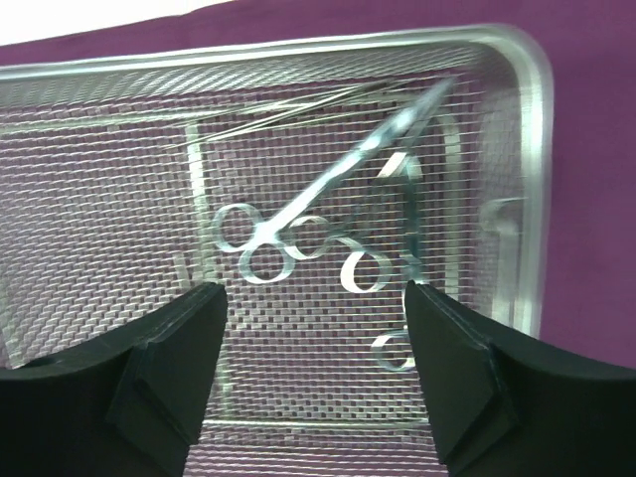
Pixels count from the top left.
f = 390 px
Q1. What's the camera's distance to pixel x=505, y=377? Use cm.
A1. ~7.2 cm

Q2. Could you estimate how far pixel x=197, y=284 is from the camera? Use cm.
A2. ~24.8 cm

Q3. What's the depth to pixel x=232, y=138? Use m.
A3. ~0.220 m

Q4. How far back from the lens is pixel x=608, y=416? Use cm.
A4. ~4.8 cm

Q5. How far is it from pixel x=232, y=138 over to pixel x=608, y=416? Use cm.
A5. ~20.7 cm

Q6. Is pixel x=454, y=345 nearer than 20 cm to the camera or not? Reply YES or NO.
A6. YES

